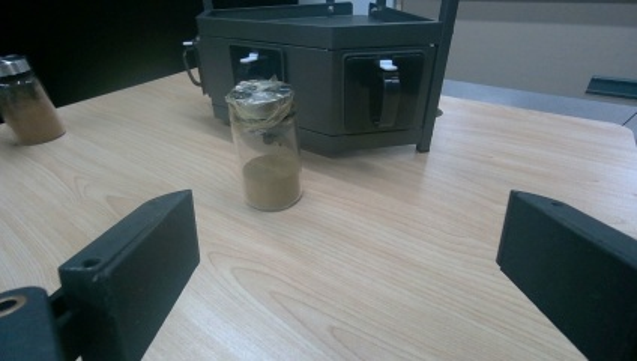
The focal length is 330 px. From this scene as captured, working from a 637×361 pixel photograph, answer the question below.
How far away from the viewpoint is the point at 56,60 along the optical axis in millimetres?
777

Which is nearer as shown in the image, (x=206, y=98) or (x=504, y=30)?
(x=206, y=98)

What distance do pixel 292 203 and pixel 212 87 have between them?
0.936 ft

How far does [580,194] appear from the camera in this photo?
0.364 meters

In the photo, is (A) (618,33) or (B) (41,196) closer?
(B) (41,196)

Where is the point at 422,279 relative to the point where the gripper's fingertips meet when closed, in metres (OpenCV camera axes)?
(0.079, 0.076, 0.161)

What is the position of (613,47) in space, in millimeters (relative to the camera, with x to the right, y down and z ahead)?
(1248, -560, 1372)

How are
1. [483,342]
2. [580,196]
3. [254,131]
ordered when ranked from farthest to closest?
[580,196] → [254,131] → [483,342]

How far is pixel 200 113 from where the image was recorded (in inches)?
24.64

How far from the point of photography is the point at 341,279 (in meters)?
0.277

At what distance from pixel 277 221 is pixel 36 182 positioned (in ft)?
1.125

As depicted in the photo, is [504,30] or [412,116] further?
[504,30]

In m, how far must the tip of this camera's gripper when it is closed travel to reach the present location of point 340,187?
0.282

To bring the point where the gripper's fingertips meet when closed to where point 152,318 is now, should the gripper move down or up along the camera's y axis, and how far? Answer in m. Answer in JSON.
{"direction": "down", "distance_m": 0.024}

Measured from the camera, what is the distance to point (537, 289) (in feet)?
0.281

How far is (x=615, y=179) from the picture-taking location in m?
0.385

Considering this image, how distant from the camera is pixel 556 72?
1.481 m

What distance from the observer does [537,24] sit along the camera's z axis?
1408mm

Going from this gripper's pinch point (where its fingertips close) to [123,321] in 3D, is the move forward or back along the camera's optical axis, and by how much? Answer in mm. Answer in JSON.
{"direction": "back", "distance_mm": 51}

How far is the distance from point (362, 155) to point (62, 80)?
0.794 m

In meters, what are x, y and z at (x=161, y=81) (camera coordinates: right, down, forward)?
(-0.400, -0.251, 0.831)

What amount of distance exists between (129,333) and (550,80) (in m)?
1.887

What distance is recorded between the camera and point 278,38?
1.317 feet

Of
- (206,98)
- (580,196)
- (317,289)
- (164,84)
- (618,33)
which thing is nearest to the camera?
(317,289)

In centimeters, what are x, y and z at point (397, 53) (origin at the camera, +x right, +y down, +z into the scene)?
(8.9, -14.3, 36.7)

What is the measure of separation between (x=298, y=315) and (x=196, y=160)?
30.0 cm

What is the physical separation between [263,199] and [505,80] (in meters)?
1.607
